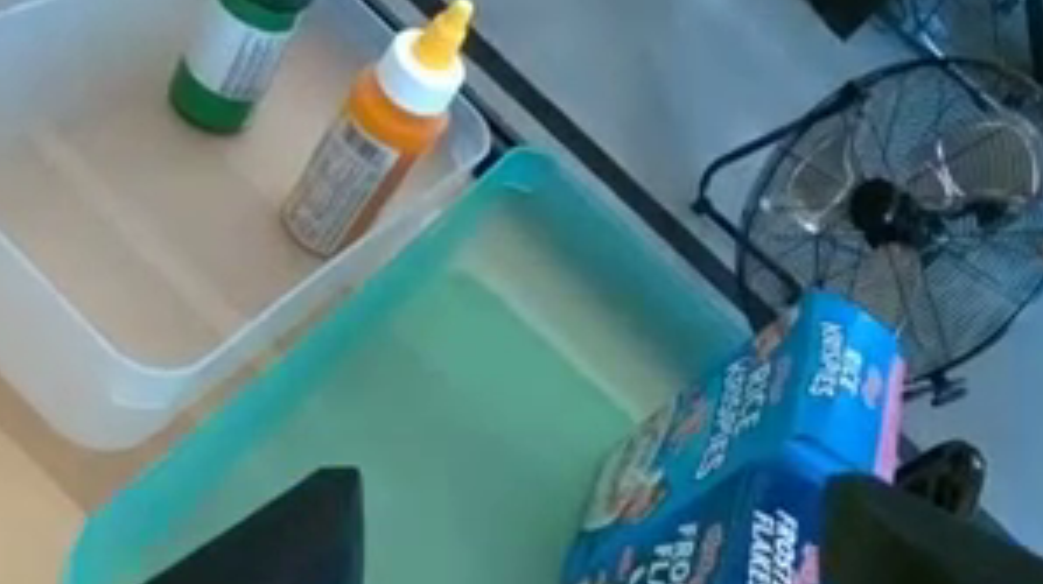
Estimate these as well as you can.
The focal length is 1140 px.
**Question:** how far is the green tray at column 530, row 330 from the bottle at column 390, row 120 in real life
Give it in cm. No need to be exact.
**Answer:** Approx. 12 cm.

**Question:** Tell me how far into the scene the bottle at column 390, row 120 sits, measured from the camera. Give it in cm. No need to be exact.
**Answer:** Approx. 39 cm.

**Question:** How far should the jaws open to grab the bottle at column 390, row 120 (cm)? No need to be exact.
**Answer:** Approx. 3 cm.

